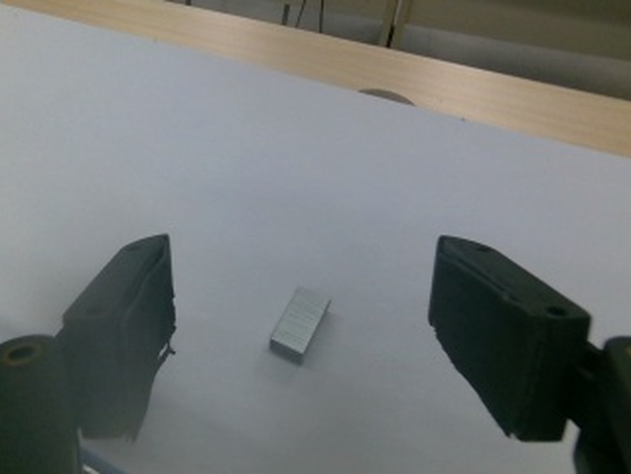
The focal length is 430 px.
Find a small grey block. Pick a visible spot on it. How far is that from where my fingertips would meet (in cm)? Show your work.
Where the fingertips would meet: at (297, 261), depth ≈ 11.2 cm
Small grey block: at (294, 330), depth ≈ 14.6 cm
Ahead = object depth - fingertip depth = 14.6 - 11.2 = 3.4 cm
Right of the fingertips ≈ 0.2 cm
Down from the fingertips ≈ 2.5 cm
Distance = √(ahead² + right² + down²) = √(3.4² + 0.2² + 2.5²) = 4.2 cm
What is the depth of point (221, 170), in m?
0.20
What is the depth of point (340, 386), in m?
0.14
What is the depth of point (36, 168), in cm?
20.4
